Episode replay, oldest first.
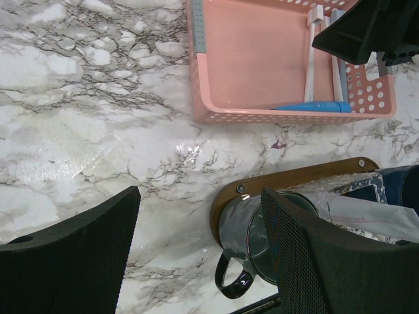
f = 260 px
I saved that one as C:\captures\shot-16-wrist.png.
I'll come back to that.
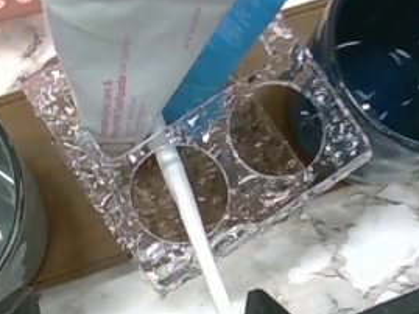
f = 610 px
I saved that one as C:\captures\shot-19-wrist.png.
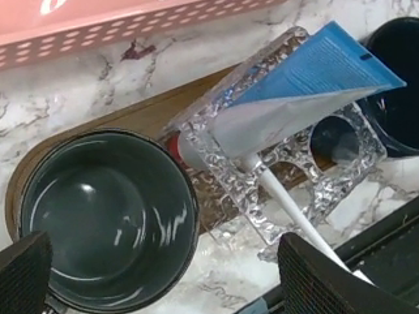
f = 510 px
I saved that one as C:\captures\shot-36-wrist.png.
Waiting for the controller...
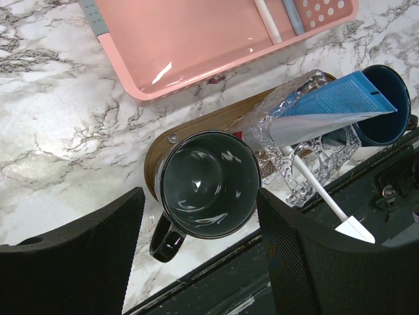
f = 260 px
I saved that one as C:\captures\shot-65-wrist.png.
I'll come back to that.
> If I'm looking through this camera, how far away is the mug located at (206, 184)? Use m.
0.295m.
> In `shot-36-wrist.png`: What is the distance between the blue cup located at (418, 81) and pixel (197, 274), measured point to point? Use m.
0.212m.
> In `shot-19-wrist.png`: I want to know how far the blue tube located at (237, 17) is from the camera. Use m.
0.194m.
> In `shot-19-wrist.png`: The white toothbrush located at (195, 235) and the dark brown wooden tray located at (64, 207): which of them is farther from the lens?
The dark brown wooden tray.
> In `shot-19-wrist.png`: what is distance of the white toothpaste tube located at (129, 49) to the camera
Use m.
0.178m.
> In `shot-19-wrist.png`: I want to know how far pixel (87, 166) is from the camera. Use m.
0.225m.
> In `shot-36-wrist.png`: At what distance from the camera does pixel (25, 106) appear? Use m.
0.347m.
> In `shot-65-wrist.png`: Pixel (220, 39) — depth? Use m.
0.336m.
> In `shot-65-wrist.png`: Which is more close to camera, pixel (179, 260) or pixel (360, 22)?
Pixel (179, 260).
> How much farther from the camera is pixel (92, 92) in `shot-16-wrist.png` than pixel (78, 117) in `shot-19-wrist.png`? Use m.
0.085m.
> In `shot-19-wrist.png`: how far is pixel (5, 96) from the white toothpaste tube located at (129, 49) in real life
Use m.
0.154m.
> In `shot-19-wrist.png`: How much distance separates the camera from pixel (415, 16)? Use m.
0.299m.
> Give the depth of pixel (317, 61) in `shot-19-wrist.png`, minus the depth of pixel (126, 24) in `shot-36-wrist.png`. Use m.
-0.079m.
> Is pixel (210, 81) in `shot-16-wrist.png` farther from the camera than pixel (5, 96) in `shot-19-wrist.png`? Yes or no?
Yes.
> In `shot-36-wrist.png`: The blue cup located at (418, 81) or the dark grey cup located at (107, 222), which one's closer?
The dark grey cup.
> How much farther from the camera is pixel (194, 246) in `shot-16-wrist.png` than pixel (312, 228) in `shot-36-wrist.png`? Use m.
0.050m.
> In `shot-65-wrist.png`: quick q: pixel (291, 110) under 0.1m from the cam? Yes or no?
No.
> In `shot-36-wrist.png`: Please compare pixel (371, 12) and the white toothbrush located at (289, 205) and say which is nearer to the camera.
The white toothbrush located at (289, 205).
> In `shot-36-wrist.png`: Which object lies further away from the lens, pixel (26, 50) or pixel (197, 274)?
Pixel (197, 274).
